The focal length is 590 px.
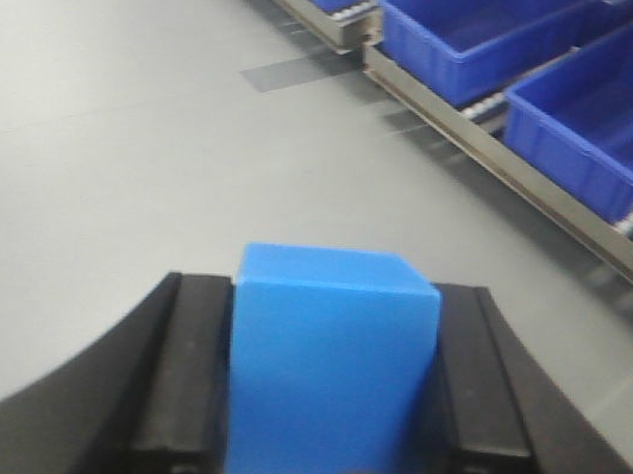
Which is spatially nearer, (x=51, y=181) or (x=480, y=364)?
(x=480, y=364)

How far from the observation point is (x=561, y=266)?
1.434 metres

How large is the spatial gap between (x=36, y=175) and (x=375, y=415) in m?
1.559

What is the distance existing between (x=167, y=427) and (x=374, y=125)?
1.699 metres

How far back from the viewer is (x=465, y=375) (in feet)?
0.324

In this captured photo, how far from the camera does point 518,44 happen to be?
1.467 metres

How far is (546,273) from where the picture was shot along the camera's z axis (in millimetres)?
1413

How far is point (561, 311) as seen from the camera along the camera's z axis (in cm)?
134.5

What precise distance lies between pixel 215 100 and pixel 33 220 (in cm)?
62.8

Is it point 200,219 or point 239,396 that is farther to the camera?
point 200,219

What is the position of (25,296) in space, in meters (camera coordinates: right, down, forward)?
(-0.607, 0.123, 1.248)

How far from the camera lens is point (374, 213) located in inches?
58.98

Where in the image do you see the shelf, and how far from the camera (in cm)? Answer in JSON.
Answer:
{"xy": [543, 194], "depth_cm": 137.7}

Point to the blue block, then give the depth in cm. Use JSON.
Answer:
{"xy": [331, 343], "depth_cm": 10.4}

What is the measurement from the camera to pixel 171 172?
60.17 inches

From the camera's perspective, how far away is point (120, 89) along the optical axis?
5.708 feet

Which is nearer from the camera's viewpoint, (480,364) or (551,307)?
(480,364)

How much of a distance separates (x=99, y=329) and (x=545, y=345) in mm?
935

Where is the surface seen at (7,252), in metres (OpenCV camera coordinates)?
(-0.683, 0.033, 1.317)
